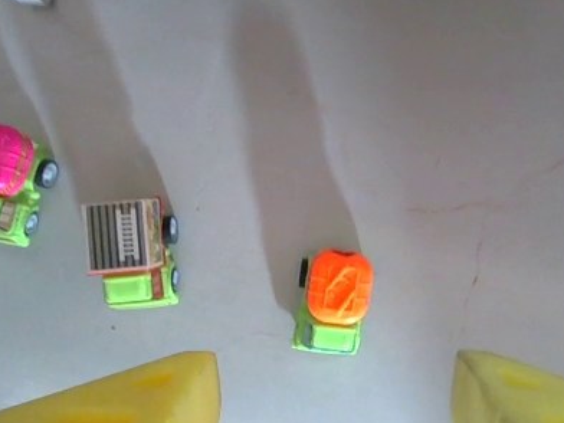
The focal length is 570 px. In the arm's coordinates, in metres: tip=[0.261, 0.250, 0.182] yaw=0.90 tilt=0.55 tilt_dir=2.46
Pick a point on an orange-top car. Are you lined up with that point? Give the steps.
Orange-top car: at (337, 297)
Going straight down, the gripper lands at: (331, 290)
Offset right in the picture ≈ 0.002 m
Offset up in the picture ≈ -0.002 m
Picture right, in the arm's axes = (cos(yaw), sin(yaw)) = (cos(0.90), sin(0.90)) = (0.622, 0.783)
Picture up, in the arm's axes = (-sin(yaw), cos(yaw)) = (-0.783, 0.622)
Move = offset right × picture right + offset up × picture up = 0.002 × (0.622, 0.783) + (-0.002) × (-0.783, 0.622) = (0.003, 0.000) m
New position = tip + move = (0.261, 0.250) + (0.003, 0.000) = (0.264, 0.250) m
Length of the move = √(0.003² + 0.000²) = 0.003 m
Lined up (within 0.02 m)? 0.003 < 0.02, so yes
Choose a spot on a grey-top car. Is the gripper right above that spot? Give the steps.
Grey-top car: at (131, 251)
Going straight down, the gripper lands at: (331, 290)
Offset right in the picture ≈ -0.079 m
Offset up in the picture ≈ 0.015 m
Picture right, in the arm's axes = (cos(yaw), sin(yaw)) = (cos(0.90), sin(0.90)) = (0.622, 0.783)
Picture up, in the arm's axes = (-sin(yaw), cos(yaw)) = (-0.783, 0.622)
Move = offset right × picture right + offset up × picture up = -0.079 × (0.622, 0.783) + 0.015 × (-0.783, 0.622) = (-0.061, -0.053) m
New position = tip + move = (0.261, 0.250) + (-0.061, -0.053) = (0.200, 0.197) m
Length of the move = √((-0.061)² + (-0.053)²) = 0.081 m
Lined up (within 0.02 m)? 0.081 ≥ 0.02, so no
